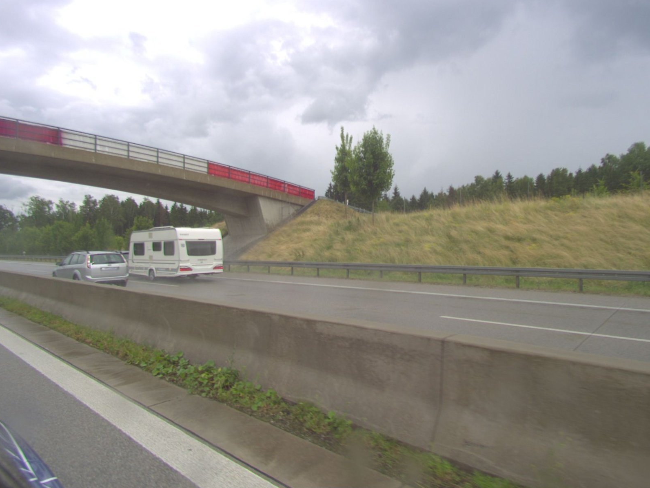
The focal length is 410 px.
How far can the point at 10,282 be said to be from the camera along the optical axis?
12241 mm

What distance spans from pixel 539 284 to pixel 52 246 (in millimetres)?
66681

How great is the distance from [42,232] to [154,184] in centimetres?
4574

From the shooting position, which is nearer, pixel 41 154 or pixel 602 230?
pixel 602 230

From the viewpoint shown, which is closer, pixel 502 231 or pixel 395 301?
pixel 395 301

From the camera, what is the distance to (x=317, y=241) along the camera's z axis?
29624 mm

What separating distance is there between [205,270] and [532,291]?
12.2 m

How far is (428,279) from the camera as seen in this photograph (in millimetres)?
20028

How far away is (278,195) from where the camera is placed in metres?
37.1

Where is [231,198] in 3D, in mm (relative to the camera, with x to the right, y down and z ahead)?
(-8154, -3879, 36087)

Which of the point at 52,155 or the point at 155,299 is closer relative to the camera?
the point at 155,299

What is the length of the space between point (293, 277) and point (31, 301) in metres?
12.9

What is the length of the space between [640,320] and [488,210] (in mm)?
16177

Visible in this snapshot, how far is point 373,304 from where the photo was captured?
11159 millimetres

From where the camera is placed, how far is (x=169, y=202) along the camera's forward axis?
33.3 meters

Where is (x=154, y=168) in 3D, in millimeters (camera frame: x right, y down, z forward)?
(-11884, -5134, 28828)

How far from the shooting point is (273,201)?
121 feet

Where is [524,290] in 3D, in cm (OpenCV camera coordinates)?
(692, 156, 1393)

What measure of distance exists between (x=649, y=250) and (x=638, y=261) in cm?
81

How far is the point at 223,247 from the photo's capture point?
17.1 m

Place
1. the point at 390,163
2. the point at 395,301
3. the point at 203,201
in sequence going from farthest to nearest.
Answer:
the point at 203,201 → the point at 390,163 → the point at 395,301

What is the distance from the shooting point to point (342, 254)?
2587 cm

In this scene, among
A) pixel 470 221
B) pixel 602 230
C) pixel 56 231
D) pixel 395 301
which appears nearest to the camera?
pixel 395 301
